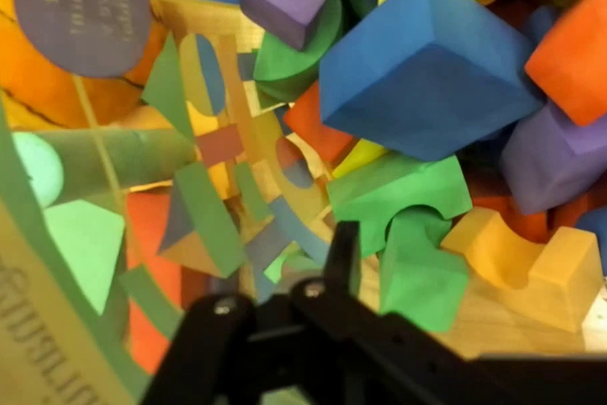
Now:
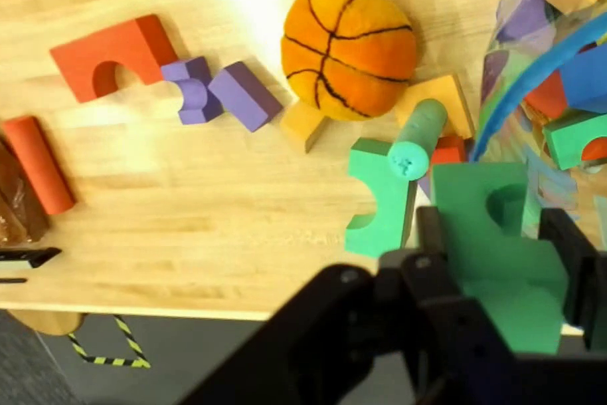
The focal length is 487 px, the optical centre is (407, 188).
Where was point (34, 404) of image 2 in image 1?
out of view
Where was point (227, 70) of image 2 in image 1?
out of view
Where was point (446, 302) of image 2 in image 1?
on the gripper
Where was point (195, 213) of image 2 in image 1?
out of view
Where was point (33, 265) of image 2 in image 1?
out of view
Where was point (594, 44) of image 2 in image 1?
[371, 13]
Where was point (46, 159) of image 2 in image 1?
out of view
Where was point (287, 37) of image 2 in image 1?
out of view
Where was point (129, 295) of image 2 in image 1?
out of view
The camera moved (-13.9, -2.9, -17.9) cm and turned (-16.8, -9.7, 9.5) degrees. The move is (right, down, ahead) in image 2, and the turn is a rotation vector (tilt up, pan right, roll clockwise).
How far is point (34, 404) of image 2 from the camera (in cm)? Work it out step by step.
Same point in image 1: out of view, so can't triangulate
Estimated depth ~ 273.6 cm
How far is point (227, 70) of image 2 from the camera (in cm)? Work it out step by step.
Same point in image 1: out of view, so can't triangulate
Estimated depth ~ 56.1 cm
